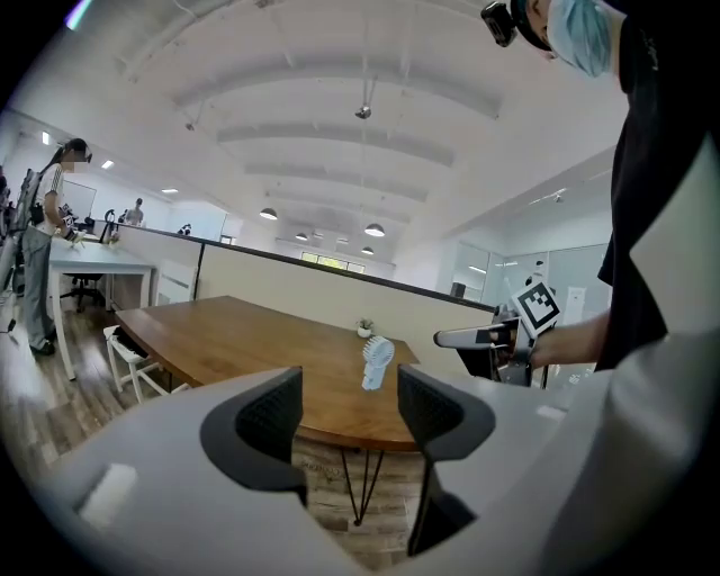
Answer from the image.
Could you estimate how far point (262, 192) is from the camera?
4.76 m

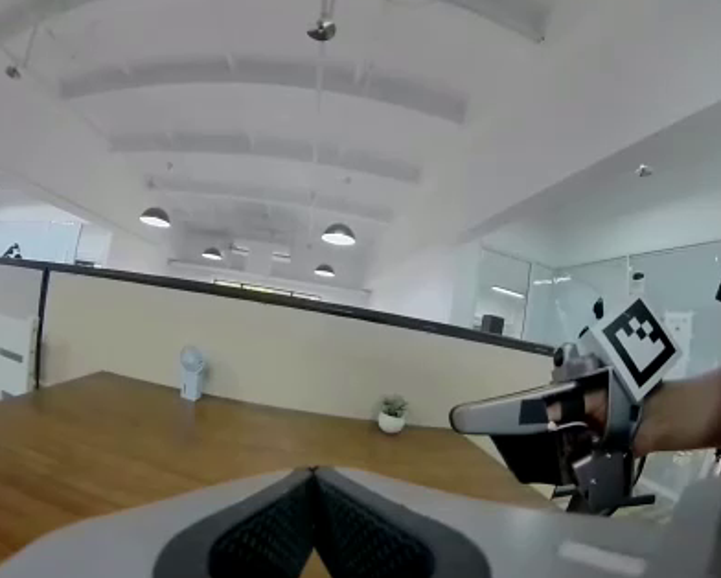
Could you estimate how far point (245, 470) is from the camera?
0.32 m

